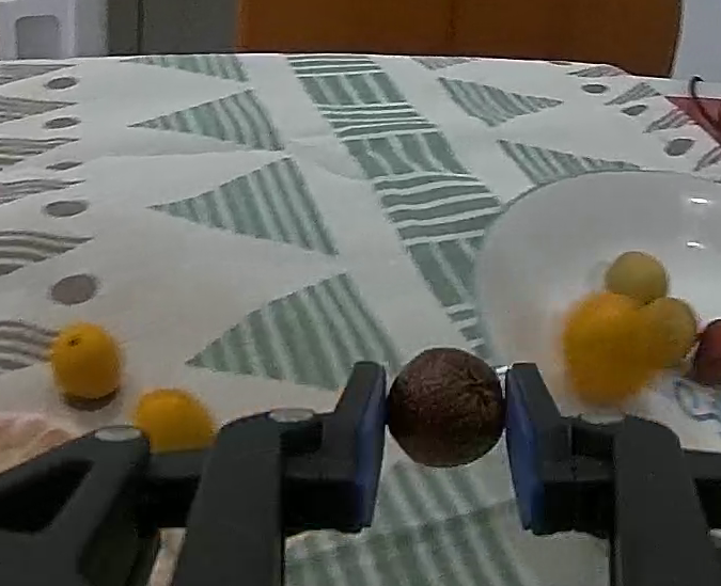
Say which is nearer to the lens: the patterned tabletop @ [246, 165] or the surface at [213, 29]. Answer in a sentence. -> Out of the patterned tabletop @ [246, 165] and the surface at [213, 29], closest to the camera is the patterned tabletop @ [246, 165].
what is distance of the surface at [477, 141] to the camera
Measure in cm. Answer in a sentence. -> The distance between the lens and the surface at [477, 141] is 41.5 centimeters.
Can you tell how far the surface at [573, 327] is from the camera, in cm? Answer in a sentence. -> Relative to the camera, the surface at [573, 327] sits at a depth of 25.6 centimeters.
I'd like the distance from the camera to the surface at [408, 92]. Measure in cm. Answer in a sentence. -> The range from the camera to the surface at [408, 92] is 46.0 centimeters.
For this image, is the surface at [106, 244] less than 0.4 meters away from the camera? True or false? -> true
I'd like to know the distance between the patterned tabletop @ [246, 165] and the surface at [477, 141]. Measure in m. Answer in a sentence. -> From the patterned tabletop @ [246, 165] to the surface at [477, 141] it is 0.127 meters.
